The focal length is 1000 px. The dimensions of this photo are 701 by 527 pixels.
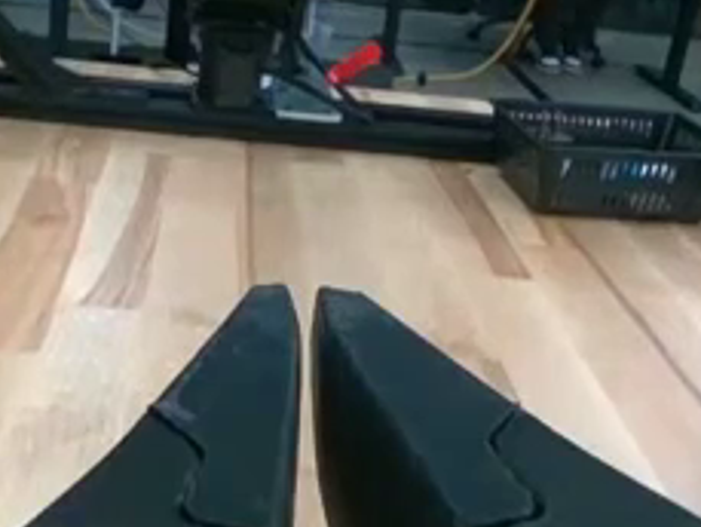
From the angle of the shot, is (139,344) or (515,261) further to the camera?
(515,261)

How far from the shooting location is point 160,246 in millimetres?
561

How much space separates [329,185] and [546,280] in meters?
0.169

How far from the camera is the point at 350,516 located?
91 millimetres

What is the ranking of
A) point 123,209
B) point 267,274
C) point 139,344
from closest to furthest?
point 139,344 < point 267,274 < point 123,209

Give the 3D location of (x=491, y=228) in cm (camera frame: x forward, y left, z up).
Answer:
(66.1, -8.9, 2.4)

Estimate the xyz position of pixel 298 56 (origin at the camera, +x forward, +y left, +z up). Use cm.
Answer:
(76.4, 4.1, 16.0)

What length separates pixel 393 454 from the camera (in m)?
0.078

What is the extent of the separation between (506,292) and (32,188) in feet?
0.962

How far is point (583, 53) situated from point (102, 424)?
448.1 centimetres

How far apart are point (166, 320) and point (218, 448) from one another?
42.3 centimetres

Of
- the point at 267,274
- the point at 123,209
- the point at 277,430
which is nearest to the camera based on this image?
the point at 277,430

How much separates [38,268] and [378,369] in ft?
1.508

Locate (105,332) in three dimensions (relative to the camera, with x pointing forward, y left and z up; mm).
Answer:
(467, 116, -32)

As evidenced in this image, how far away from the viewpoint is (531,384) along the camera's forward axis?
0.487 meters

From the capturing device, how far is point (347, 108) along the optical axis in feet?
2.560

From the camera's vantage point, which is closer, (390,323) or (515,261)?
(390,323)

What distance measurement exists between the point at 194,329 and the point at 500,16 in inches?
163.78

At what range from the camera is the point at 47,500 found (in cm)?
35.5

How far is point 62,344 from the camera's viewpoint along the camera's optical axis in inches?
17.70

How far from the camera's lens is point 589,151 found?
0.679 m

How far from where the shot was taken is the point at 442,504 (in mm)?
68

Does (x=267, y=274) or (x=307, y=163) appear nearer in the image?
(x=267, y=274)
